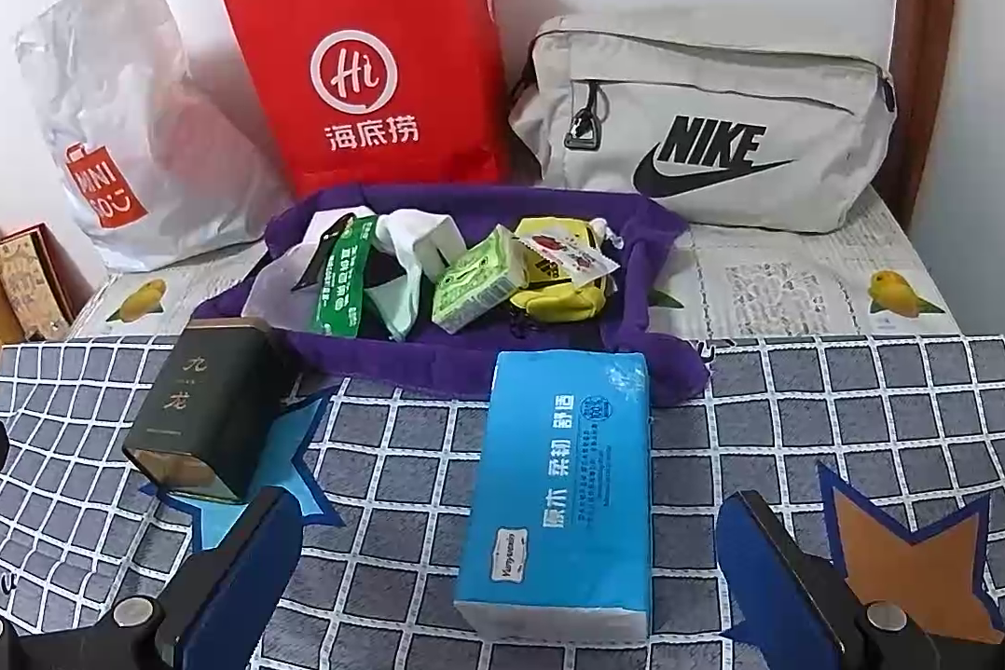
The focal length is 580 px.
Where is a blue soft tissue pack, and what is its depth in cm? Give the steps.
Location: (564, 487)
Edges: (472, 495), (651, 499)
Size in pixels = sqrt((651 - 472)^2 + (499 - 495)^2) = 179 px
Actual size ≈ 8.7 cm
Distance = focal length * actual size / size in pixels = 580 * 8.7 / 179 = 28.2 cm
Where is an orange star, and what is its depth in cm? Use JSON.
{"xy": [909, 562], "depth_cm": 25.6}
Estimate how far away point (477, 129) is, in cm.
50.6
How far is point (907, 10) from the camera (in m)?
0.460
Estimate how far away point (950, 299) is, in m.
0.539
